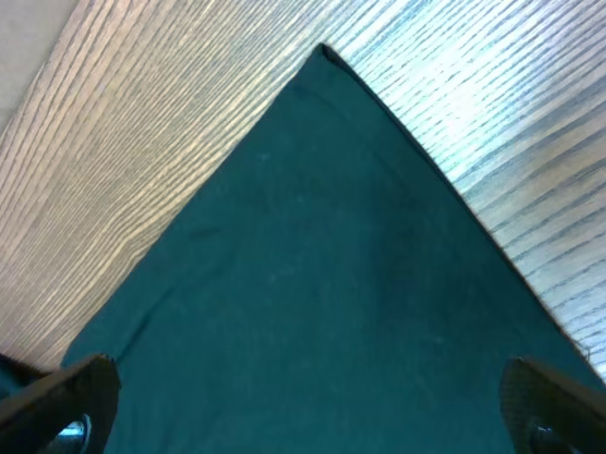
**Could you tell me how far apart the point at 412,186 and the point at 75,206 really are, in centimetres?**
About 28.0cm apart.

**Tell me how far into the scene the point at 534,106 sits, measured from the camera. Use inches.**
Approximately 7.6in.

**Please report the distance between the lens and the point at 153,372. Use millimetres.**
The camera is 350mm from the point at 153,372.

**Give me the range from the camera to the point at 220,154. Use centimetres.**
Its depth is about 27.3cm.

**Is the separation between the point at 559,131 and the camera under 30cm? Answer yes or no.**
Yes.

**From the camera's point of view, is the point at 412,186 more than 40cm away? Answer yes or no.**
No.

